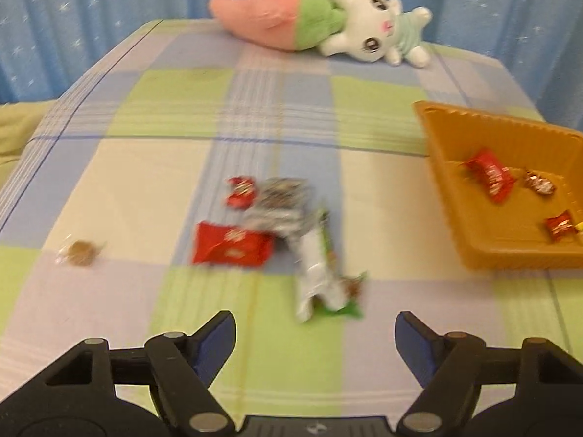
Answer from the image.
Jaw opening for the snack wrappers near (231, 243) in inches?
About 1.3 in.
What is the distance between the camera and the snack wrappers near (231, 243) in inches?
It's roughly 11.4 in from the lens.
